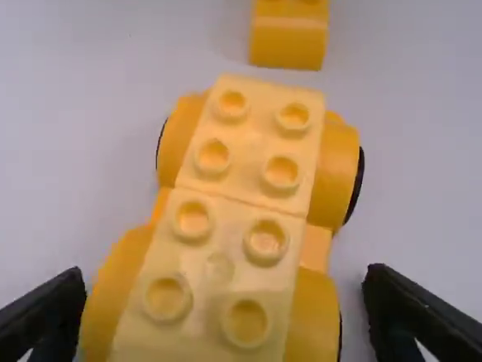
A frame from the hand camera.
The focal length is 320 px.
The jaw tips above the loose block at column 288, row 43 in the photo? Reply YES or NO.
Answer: NO.
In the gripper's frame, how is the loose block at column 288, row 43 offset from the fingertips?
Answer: Right by 27 mm, then up by 59 mm, then forward by 77 mm.
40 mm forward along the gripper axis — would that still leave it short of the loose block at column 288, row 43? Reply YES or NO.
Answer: YES.
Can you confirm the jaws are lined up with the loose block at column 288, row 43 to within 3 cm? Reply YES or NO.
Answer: NO.
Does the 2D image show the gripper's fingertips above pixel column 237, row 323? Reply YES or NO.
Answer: YES.
